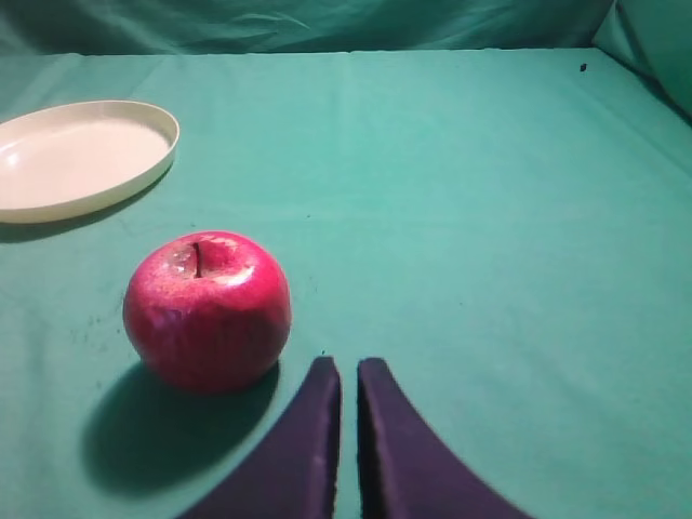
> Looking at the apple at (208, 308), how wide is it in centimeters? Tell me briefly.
roughly 7.4 centimetres
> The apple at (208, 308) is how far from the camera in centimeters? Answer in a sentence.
The camera is 22.7 centimetres from the apple at (208, 308).
